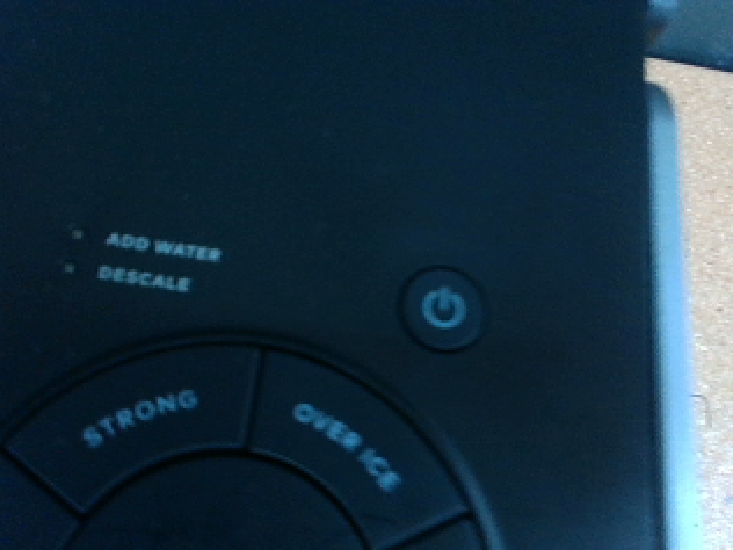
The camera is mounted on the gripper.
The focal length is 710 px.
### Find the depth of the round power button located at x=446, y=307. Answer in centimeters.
The round power button located at x=446, y=307 sits about 9.8cm away.

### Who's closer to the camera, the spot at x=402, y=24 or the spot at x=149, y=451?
The spot at x=149, y=451 is the nearer one.

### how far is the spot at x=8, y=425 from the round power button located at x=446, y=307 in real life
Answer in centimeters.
Looks like 5.7cm.

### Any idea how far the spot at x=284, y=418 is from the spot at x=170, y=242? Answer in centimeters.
Approximately 2.9cm.

